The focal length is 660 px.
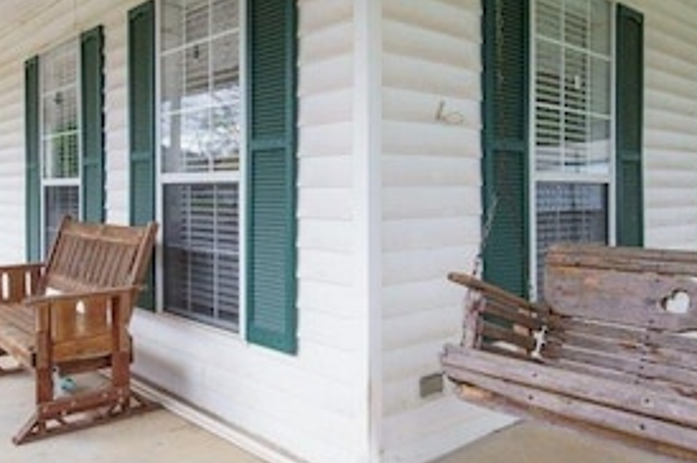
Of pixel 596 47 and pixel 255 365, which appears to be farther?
pixel 596 47

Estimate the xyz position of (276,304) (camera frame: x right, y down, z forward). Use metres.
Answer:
(-0.35, 0.35, 3.31)

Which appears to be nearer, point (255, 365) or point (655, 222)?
point (255, 365)

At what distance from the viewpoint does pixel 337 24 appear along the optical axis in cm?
293

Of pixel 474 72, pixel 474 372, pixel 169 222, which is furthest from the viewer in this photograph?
pixel 169 222

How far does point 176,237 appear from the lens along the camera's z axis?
4159mm

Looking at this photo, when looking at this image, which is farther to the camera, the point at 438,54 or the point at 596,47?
the point at 596,47

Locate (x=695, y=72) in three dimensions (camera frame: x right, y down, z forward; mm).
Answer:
(2866, -1315, 5325)

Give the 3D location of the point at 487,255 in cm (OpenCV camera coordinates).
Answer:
(73, 12, 346)

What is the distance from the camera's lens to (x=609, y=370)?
8.04 ft

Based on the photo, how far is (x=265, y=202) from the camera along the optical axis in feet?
11.0

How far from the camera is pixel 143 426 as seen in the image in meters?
3.75

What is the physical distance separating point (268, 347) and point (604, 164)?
2549 millimetres

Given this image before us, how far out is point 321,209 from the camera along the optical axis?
306cm

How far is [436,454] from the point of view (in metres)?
3.20

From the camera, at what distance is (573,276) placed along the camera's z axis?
2.63m

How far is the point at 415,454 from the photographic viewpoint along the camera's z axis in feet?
10.1

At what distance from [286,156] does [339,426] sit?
1.28 m

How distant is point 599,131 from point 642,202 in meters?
0.76

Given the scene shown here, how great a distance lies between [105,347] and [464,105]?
2.43 metres

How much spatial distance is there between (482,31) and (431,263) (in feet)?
4.01

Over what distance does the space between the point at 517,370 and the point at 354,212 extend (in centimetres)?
106

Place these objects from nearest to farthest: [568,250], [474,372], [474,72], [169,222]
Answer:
[474,372], [568,250], [474,72], [169,222]
